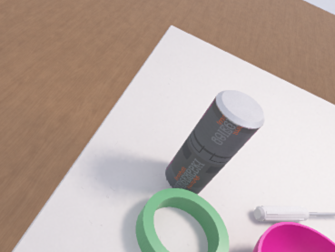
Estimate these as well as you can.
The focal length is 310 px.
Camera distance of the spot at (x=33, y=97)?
152.1 centimetres
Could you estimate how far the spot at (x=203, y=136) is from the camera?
34.0 centimetres
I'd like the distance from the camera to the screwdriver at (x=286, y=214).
42.2 centimetres
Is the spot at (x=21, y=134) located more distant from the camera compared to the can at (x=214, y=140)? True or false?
True
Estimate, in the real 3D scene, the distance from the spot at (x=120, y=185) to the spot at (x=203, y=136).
11.4 centimetres
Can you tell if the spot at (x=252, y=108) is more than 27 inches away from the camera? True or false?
False
